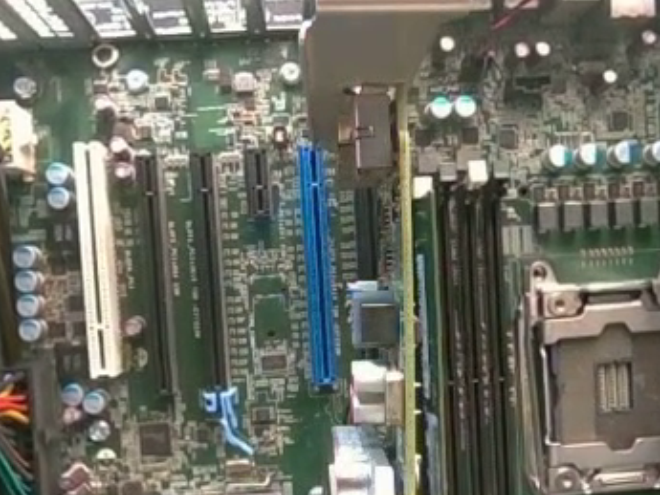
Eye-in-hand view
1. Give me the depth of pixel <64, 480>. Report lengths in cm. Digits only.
27
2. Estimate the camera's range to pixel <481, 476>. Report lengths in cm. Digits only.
29
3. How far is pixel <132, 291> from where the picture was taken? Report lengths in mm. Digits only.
288
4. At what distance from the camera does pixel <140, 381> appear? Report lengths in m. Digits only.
0.29
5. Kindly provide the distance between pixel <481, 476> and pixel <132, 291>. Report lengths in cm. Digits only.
15
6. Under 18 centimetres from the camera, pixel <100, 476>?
No.
